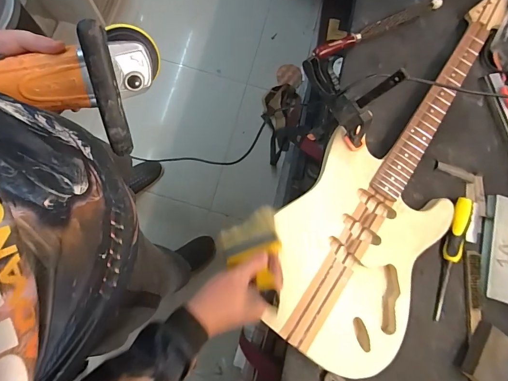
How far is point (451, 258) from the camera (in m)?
0.627
